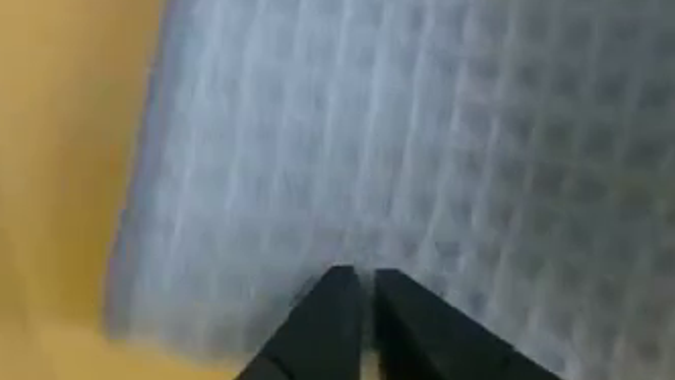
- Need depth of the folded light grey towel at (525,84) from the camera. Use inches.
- ~4.6 in.
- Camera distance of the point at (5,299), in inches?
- ~5.5 in.
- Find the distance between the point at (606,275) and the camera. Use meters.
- ~0.118 m.
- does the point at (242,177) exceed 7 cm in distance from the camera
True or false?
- True.
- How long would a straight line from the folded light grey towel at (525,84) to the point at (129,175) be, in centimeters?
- ~7.9 cm.
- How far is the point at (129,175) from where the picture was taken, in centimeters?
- ~13.4 cm.
